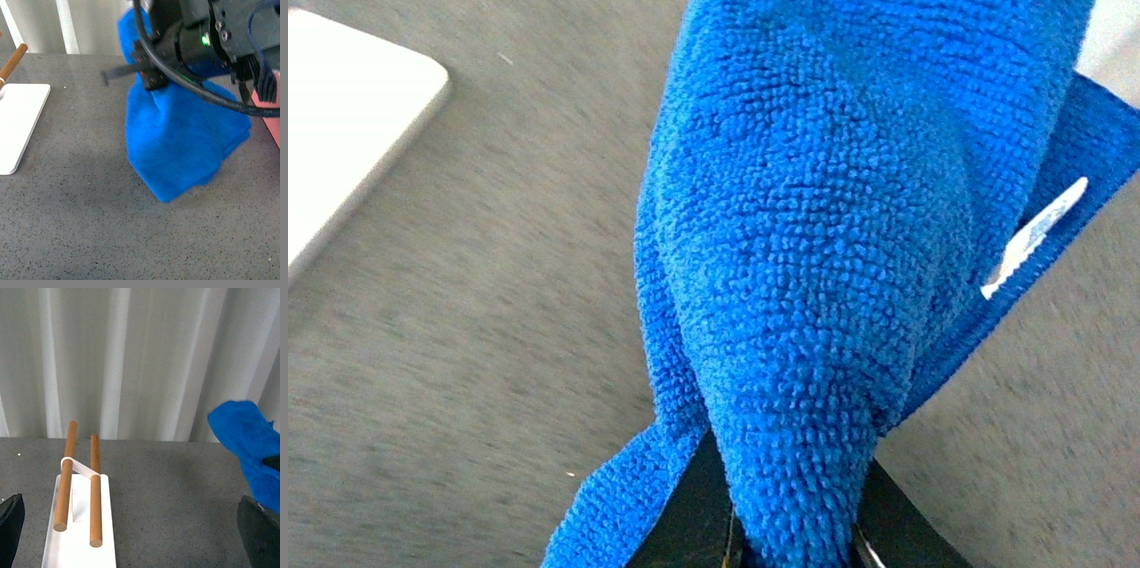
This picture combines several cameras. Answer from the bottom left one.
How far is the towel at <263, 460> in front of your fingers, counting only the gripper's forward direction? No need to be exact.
approx. 0.19 m
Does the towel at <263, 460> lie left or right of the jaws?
right
